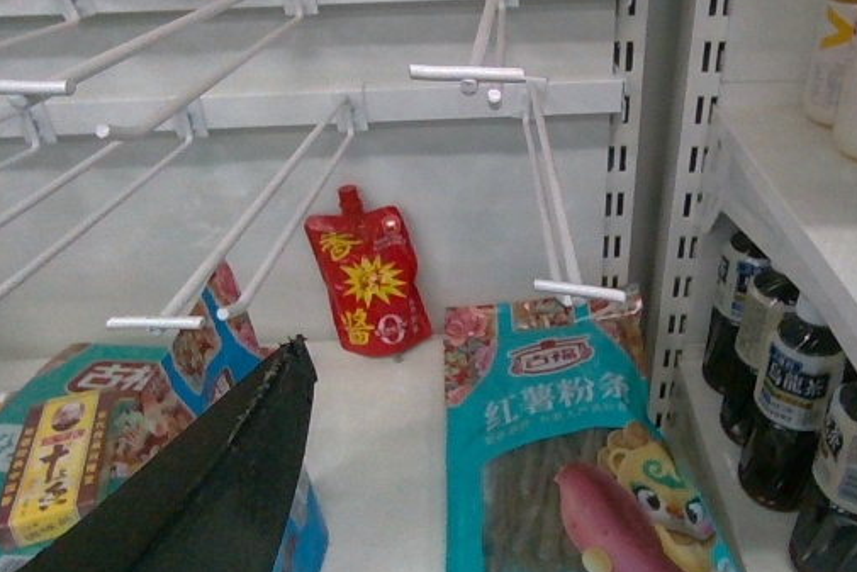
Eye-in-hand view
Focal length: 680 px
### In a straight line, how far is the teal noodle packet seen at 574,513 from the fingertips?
409 millimeters.

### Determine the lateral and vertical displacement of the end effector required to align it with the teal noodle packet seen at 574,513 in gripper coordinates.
Right 24 millimeters, down 341 millimeters.

